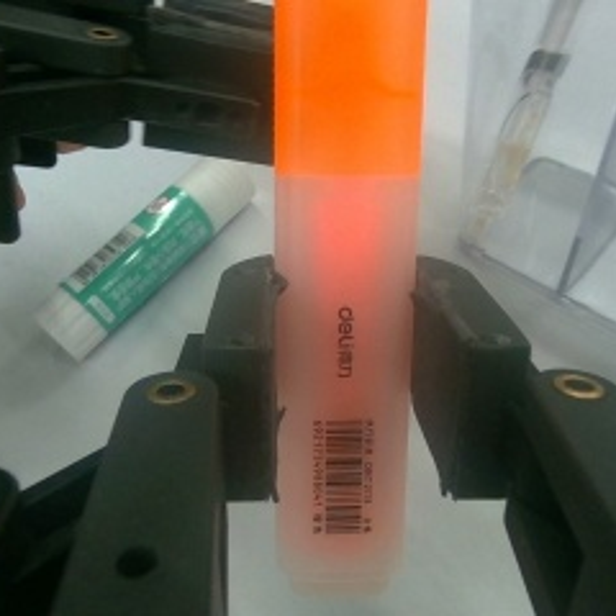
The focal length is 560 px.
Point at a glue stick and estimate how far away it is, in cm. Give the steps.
Pixel: (96, 299)
Opposite edges: (124, 225), (168, 275)
Span in pixels = √((168 − 124)² + (275 − 225)²) = 67 px
Real span ≈ 2.4 cm
Depth = focal length × real span ÷ span in pixels = 560 × 2.4 ÷ 67 = 20.1 cm
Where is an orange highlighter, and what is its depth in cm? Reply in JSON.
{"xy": [350, 42], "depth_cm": 7.7}
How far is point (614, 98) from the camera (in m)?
0.125
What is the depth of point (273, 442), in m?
0.077
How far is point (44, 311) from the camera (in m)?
0.192
